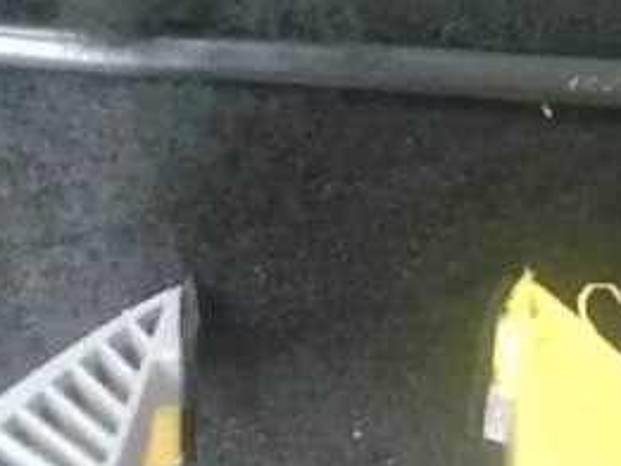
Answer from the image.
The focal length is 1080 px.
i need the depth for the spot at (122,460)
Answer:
0.098 meters.
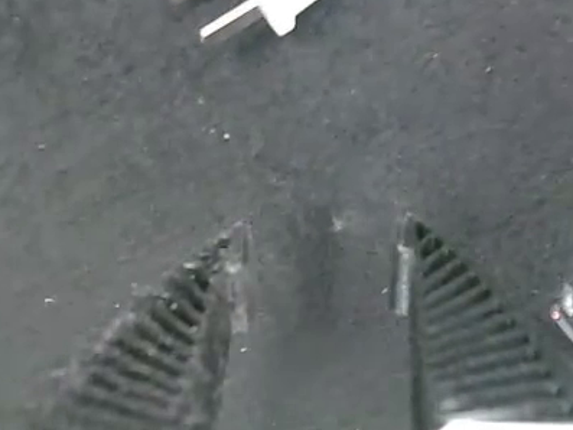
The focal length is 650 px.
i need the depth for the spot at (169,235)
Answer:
0.163 meters.
